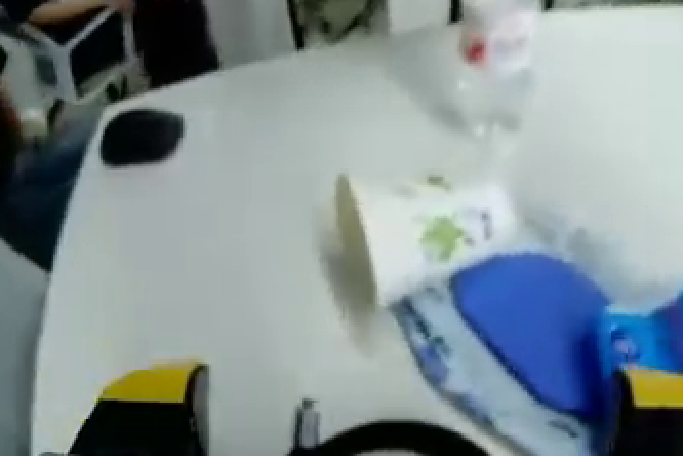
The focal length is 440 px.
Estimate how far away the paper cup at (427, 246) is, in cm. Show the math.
Actual span ≈ 5.2 cm
Edge pixels: (427, 181), (427, 284)
Span in pixels = 284 − 181 = 103 px
Distance = focal length × actual span / span in pixels = 440 × 5.2 / 103 = 22.2 cm
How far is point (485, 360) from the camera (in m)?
0.214
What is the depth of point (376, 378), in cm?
21.3
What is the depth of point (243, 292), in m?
0.255
